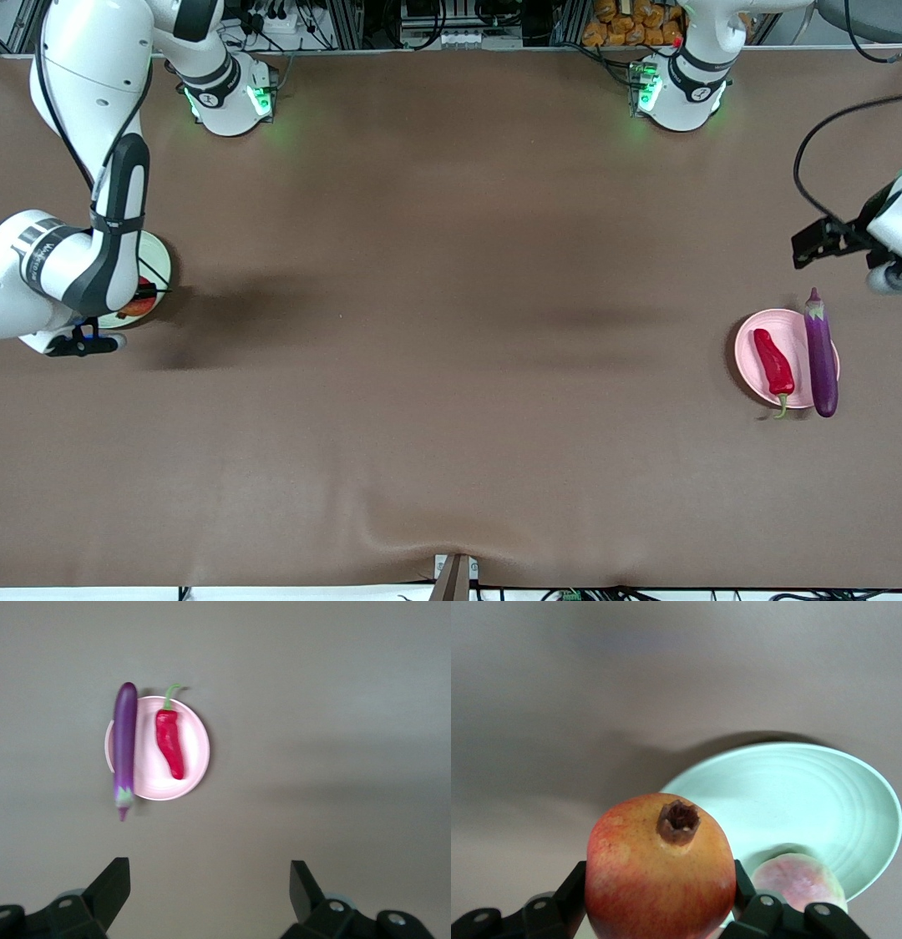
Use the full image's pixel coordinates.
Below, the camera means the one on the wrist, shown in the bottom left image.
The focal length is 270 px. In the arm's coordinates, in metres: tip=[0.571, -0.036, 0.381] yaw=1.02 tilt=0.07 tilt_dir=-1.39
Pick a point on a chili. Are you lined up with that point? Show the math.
Chili: pixel (171, 746)
Going straight down, the gripper lands at: (232, 778)
Error right in the image ≈ -0.110 m
Error up in the image ≈ 0.067 m
Image right, in the arm's axes = (cos(yaw), sin(yaw)) = (cos(1.02), sin(1.02)) = (0.523, 0.852)
Image up, in the arm's axes = (-sin(yaw), cos(yaw)) = (-0.852, 0.523)
Move = error right × image right + error up × image up = -0.110 × (0.523, 0.852) + 0.067 × (-0.852, 0.523) = (-0.115, -0.059) m
Target = tip + move = (0.571, -0.036) + (-0.115, -0.059) = (0.456, -0.095) m
Distance to move = √((-0.115)² + (-0.059)²) = 0.129 m
Lined up (within 0.02 m)? 0.129 ≥ 0.02, so no
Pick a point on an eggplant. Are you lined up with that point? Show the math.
Eggplant: pixel (124, 746)
Going straight down, the gripper lands at: (232, 778)
Error right in the image ≈ -0.185 m
Error up in the image ≈ 0.070 m
Image right, in the arm's axes = (cos(yaw), sin(yaw)) = (cos(1.02), sin(1.02)) = (0.523, 0.852)
Image up, in the arm's axes = (-sin(yaw), cos(yaw)) = (-0.852, 0.523)
Move = error right × image right + error up × image up = -0.185 × (0.523, 0.852) + 0.070 × (-0.852, 0.523) = (-0.156, -0.121) m
Target = tip + move = (0.571, -0.036) + (-0.156, -0.121) = (0.415, -0.157) m
Distance to move = √((-0.156)² + (-0.121)²) = 0.197 m
Lined up (within 0.02 m)? 0.197 ≥ 0.02, so no
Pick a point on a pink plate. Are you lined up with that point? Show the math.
Pink plate: pixel (194, 742)
Going straight down, the gripper lands at: (232, 778)
Error right in the image ≈ -0.072 m
Error up in the image ≈ 0.073 m
Image right, in the arm's axes = (cos(yaw), sin(yaw)) = (cos(1.02), sin(1.02)) = (0.523, 0.852)
Image up, in the arm's axes = (-sin(yaw), cos(yaw)) = (-0.852, 0.523)
Move = error right × image right + error up × image up = -0.072 × (0.523, 0.852) + 0.073 × (-0.852, 0.523) = (-0.100, -0.023) m
Target = tip + move = (0.571, -0.036) + (-0.100, -0.023) = (0.471, -0.059) m
Distance to move = √((-0.100)² + (-0.023)²) = 0.103 m
Lined up (within 0.02 m)? 0.103 ≥ 0.02, so no
